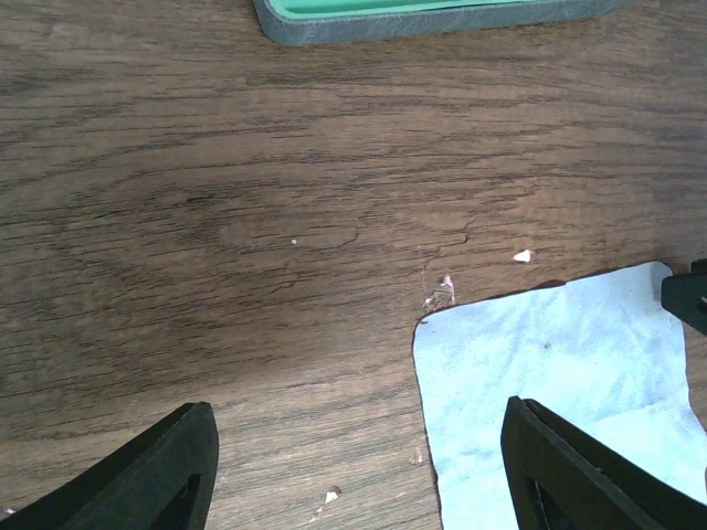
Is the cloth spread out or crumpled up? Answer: The cloth is spread out mostly flat.
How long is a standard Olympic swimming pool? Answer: An Olympic swimming pool is 50 metres long.
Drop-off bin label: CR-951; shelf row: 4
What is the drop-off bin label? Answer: CR-951
What is the depth value of the cloth seen at (552, 387), in cm? A rough figure will do. Digits only. Answer: 18
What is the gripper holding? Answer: Nothing between its fingers
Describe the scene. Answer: A dark wooden surface with a few small pale scraps on it is seen from above. A pale blue cloth lies at the lower right, and part of a green and grey container shows at the top. Black gripper fingers reach in from the bottom edge.
